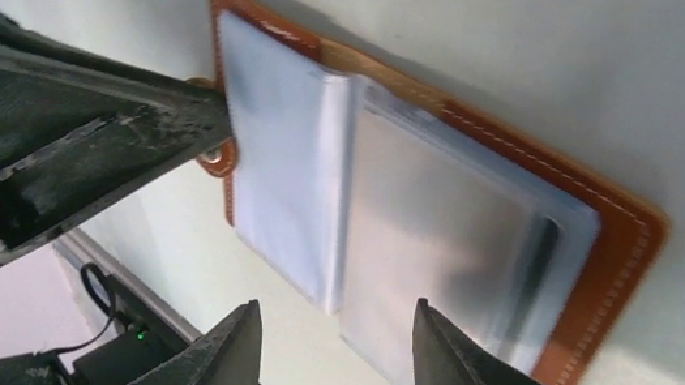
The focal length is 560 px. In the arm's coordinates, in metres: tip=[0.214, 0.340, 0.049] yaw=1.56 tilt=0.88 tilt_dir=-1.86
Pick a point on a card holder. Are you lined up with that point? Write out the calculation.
Card holder: pixel (561, 246)
Going straight down, the gripper lands at: (406, 273)
Offset right in the image ~ 0.041 m
Offset up in the image ~ 0.032 m
Image right, in the arm's axes = (cos(yaw), sin(yaw)) = (cos(1.56), sin(1.56)) = (0.011, 1.000)
Image up, in the arm's axes = (-sin(yaw), cos(yaw)) = (-1.000, 0.011)
Move = offset right * image right + offset up * image up = 0.041 * (0.011, 1.000) + 0.032 * (-1.000, 0.011) = (-0.032, 0.041) m
Target = tip + move = (0.214, 0.340) + (-0.032, 0.041) = (0.182, 0.381) m
Length of the move = sqrt((-0.032)**2 + 0.041**2) = 0.052 m
Lined up (within 0.02 m)? 0.052 >= 0.02, so no
